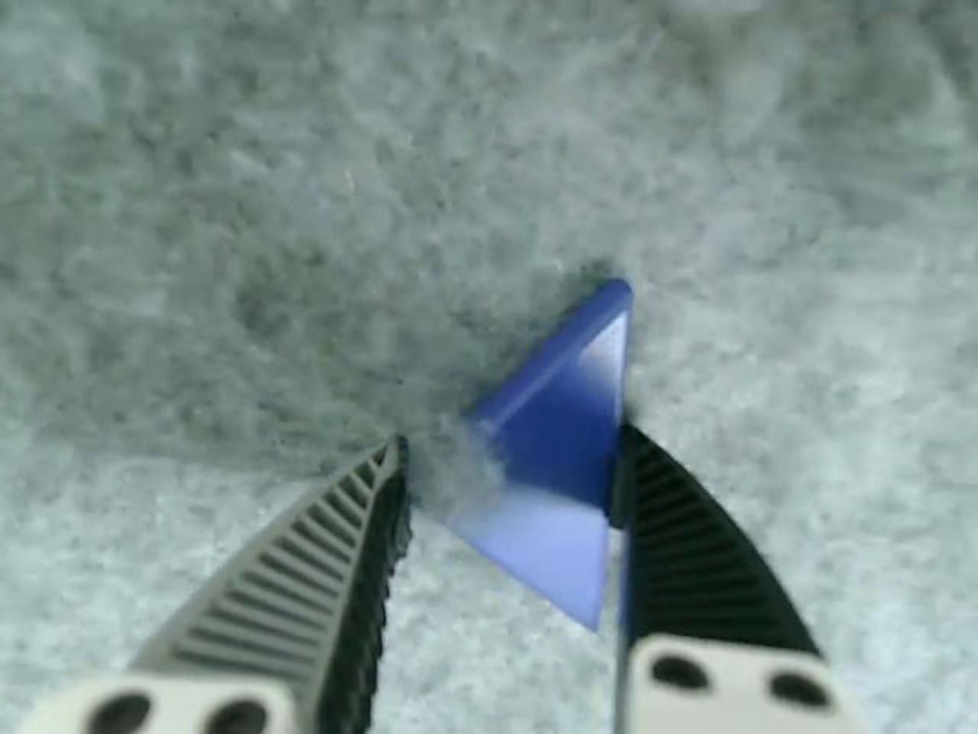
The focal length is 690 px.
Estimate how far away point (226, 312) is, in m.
0.103
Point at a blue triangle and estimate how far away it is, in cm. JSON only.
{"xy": [552, 428], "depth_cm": 11.1}
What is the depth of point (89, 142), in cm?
9.3
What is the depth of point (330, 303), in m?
0.104
